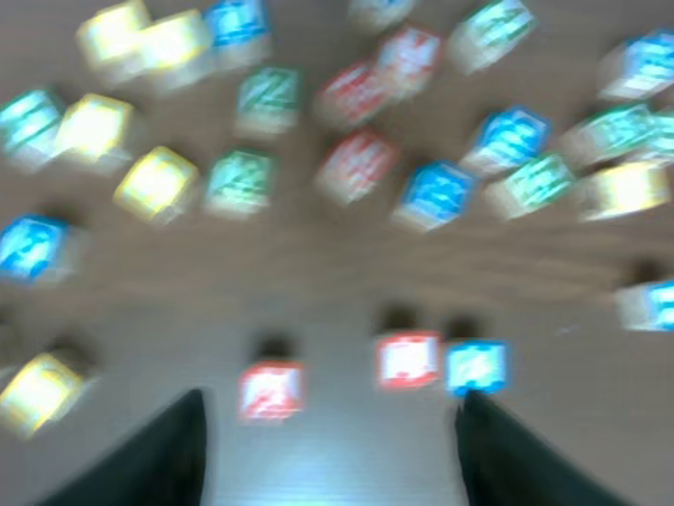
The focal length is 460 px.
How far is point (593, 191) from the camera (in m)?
0.33
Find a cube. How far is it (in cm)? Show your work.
Position in the image: (152, 194)
Edge pixels: (131, 169), (185, 203)
Span in pixels = sqrt((185 - 131)**2 + (203 - 169)**2) = 64 px
Physical span ~ 3.9 cm
Depth = focal length * physical span / span in pixels = 460 * 3.9 / 64 = 28.0 cm
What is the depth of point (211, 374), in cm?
30.4
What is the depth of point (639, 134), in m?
0.32
